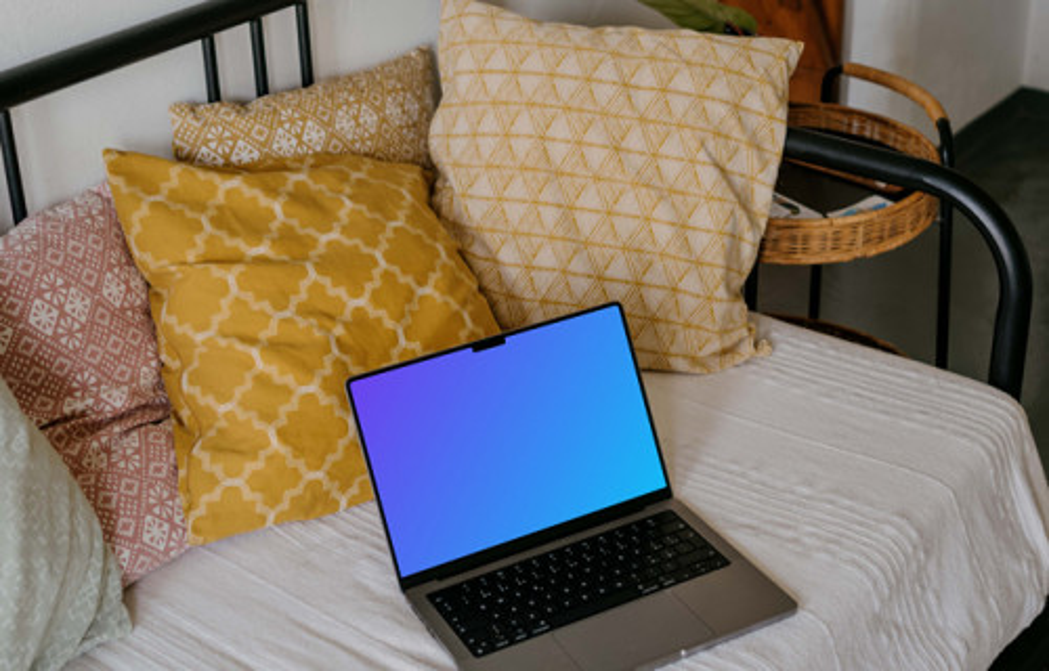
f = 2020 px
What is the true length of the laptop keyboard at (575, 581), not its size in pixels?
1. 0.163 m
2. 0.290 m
2
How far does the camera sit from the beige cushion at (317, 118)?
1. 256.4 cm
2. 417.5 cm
1
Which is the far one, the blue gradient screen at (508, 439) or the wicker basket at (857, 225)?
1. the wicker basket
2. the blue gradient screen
1
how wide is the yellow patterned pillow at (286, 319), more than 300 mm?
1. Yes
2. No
1
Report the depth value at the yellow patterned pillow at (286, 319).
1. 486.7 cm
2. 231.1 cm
2
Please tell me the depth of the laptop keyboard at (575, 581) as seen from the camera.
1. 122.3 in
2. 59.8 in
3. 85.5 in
3
